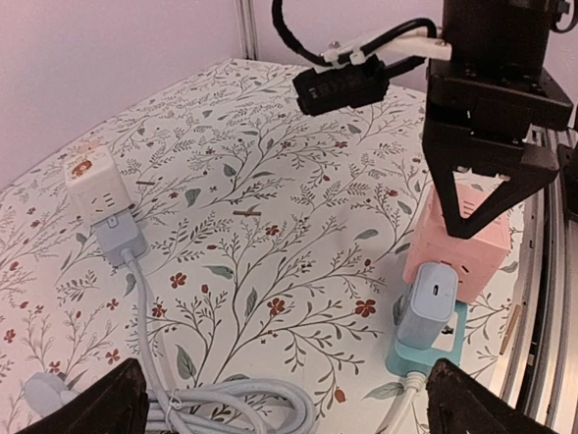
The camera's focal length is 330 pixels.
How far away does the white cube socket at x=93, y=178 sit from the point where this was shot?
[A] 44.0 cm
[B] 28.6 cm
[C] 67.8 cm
[B] 28.6 cm
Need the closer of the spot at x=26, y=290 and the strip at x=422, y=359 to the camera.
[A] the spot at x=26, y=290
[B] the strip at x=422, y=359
[B] the strip at x=422, y=359
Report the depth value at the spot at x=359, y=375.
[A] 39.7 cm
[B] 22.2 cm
[B] 22.2 cm
